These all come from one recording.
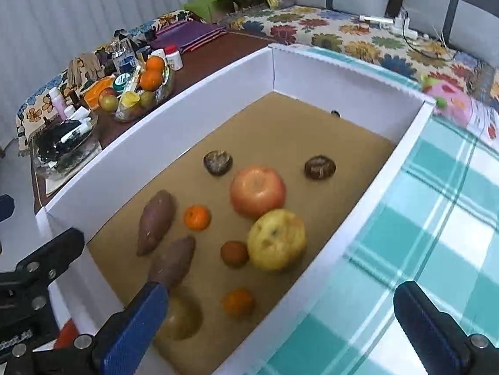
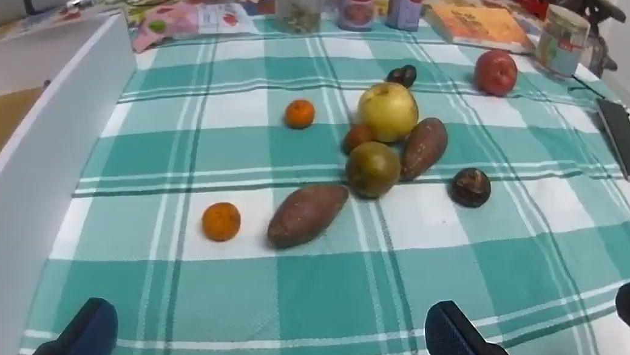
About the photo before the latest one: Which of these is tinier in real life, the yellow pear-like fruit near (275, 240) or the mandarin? The mandarin
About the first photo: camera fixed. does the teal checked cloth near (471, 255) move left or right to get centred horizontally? Left
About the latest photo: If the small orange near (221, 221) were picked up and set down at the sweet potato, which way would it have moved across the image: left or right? Right
